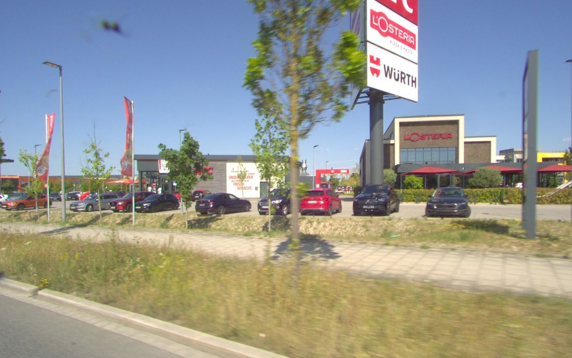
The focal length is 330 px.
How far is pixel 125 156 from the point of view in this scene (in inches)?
695

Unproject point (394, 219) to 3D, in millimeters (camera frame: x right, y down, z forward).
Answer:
(5375, 1905, 16329)

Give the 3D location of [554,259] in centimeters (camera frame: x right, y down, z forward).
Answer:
(519, 149, 630)

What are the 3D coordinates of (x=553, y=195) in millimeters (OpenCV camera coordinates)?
(18358, 1126, 22549)

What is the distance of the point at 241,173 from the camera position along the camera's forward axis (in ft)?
140

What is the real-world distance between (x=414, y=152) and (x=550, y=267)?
37295 mm

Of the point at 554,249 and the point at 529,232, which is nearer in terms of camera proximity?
the point at 554,249

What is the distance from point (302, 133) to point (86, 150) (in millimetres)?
20394

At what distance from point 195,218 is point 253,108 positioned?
18.4 m

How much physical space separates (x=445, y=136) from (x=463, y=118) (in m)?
2.73

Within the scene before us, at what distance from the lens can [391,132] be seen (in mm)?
44241

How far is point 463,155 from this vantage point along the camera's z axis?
39.3 m

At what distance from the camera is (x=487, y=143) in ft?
129

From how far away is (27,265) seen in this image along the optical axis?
6.10 meters

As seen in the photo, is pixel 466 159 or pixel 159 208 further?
pixel 466 159

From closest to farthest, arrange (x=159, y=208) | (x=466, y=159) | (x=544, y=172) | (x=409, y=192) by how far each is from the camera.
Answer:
(x=159, y=208), (x=409, y=192), (x=544, y=172), (x=466, y=159)

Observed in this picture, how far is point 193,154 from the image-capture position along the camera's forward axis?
17.5m

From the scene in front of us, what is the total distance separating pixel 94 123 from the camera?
21.0 meters

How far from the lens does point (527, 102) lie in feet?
28.7

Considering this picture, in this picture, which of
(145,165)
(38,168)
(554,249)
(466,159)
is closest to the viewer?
(554,249)

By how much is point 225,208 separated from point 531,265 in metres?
19.4

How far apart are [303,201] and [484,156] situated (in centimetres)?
4204

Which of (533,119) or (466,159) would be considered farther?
(466,159)
